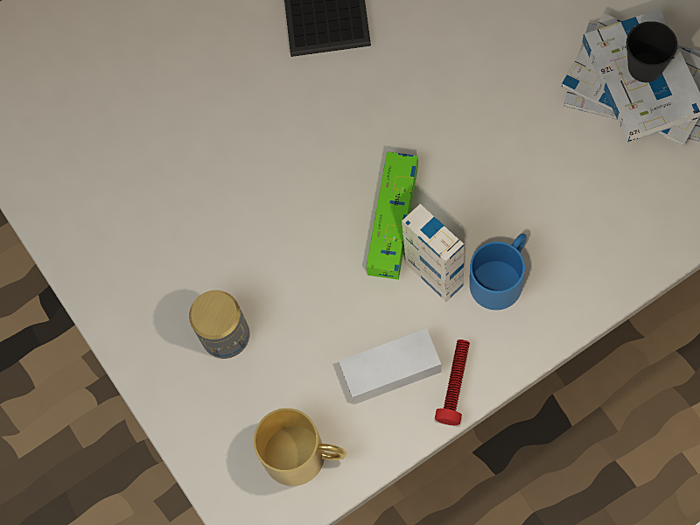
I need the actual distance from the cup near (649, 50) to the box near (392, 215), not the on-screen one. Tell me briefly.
Somewhere around 0.47 m.

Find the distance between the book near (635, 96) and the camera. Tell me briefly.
Close to 2.16 m.

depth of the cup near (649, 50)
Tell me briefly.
Roughly 2.17 m.

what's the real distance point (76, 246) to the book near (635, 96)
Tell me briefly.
roughly 0.89 m

